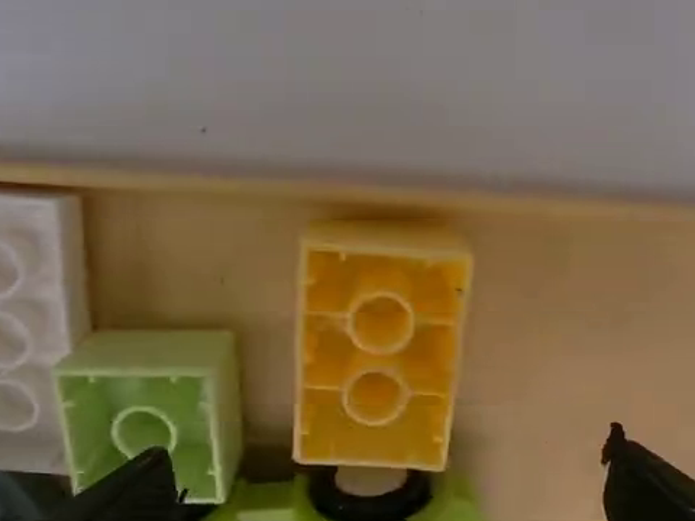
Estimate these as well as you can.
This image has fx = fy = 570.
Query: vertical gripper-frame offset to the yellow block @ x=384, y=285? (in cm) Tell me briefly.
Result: Approximately 2.2cm up.
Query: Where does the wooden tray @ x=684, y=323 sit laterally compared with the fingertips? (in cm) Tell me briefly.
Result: Probably 7.1cm to the right.
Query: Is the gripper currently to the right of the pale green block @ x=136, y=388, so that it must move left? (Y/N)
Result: Y.
